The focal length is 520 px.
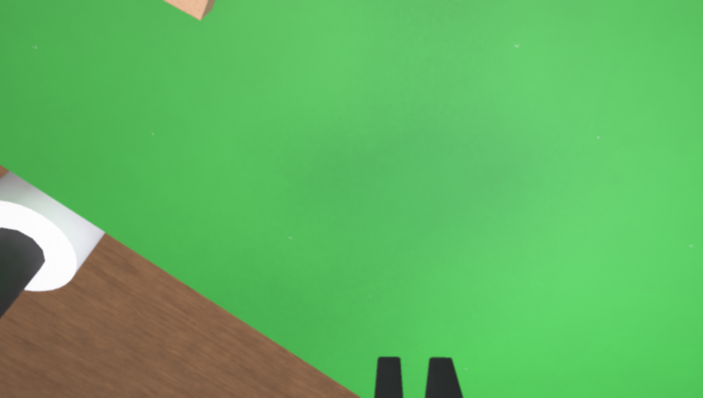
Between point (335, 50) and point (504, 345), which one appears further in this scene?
point (504, 345)

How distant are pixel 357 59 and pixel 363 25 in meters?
0.02

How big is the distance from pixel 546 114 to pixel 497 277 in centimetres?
14.1

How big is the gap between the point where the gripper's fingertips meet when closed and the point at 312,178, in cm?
24.0

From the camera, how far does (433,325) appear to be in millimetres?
447

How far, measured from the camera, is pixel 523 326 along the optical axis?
441 millimetres

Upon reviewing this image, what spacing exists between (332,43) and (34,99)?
8.08 inches

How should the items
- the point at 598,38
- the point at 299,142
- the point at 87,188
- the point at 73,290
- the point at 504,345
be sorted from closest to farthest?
1. the point at 598,38
2. the point at 299,142
3. the point at 87,188
4. the point at 504,345
5. the point at 73,290

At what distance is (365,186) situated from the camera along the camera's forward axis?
0.37 metres

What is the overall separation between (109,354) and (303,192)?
169.6cm

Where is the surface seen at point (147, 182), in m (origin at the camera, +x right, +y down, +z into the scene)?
(-0.150, -0.012, 0.381)

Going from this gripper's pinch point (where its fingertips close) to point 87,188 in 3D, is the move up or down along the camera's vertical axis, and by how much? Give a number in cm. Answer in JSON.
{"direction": "up", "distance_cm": 5.8}

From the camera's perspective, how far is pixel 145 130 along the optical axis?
35.7cm

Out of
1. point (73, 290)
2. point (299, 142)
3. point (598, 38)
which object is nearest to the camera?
point (598, 38)

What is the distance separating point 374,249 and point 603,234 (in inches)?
6.69

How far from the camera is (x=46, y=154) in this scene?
0.37 m

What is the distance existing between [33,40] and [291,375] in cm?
161.7

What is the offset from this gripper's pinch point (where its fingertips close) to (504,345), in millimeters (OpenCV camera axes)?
(117, 78, 312)

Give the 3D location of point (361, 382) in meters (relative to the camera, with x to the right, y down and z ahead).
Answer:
(0.010, 0.176, 0.497)

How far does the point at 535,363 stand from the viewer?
467 millimetres

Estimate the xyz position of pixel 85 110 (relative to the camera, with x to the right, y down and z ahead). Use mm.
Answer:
(-179, -60, 351)

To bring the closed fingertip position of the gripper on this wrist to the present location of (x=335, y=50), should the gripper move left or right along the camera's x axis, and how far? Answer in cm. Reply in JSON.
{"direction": "left", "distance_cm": 2.7}

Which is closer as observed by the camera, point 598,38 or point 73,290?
point 598,38

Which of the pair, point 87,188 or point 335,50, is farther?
point 87,188

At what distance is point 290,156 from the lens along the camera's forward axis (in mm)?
361

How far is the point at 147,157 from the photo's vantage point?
14.54 inches

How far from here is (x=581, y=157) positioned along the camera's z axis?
0.35 meters
